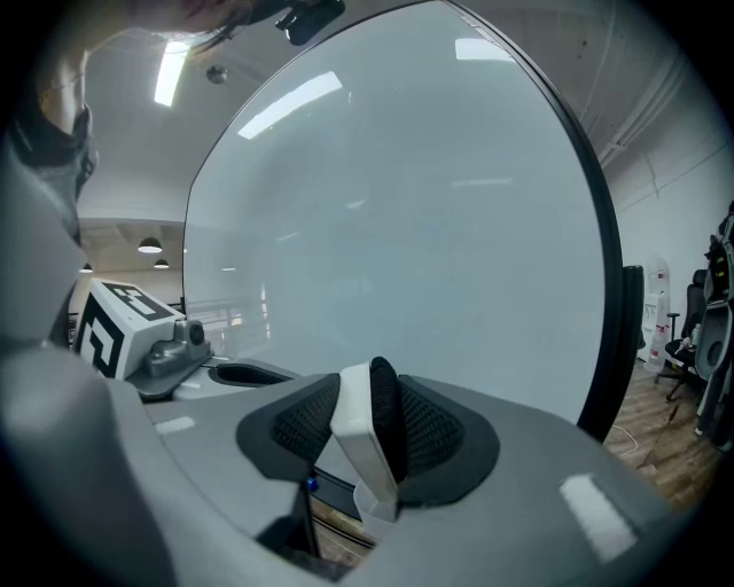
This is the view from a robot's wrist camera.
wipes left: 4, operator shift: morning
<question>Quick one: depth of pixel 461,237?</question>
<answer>11.7 cm</answer>
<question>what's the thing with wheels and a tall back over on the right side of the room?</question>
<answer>an office chair</answer>
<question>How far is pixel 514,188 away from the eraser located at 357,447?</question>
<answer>20.3 cm</answer>
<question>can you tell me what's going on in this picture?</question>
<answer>a grey gripper is holding a white and black block-like object in front of a big, blank glossy board in an indoor room.</answer>
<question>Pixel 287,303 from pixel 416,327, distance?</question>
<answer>16.1 cm</answer>
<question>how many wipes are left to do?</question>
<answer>there are 4 wipes left.</answer>
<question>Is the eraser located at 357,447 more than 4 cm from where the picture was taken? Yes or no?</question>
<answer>yes</answer>
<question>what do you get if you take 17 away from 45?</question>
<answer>45 minus 17 is 28.</answer>
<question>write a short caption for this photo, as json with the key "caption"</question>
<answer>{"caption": "a gripper holding a small object up to a blank whiteboard"}</answer>
